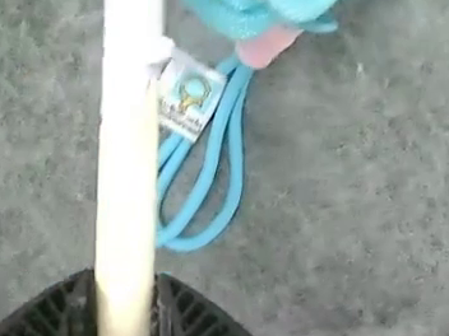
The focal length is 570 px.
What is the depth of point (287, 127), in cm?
25.6
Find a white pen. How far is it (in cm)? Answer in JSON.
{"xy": [130, 85], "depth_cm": 12.8}
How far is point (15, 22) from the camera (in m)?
0.231
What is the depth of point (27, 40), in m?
0.232
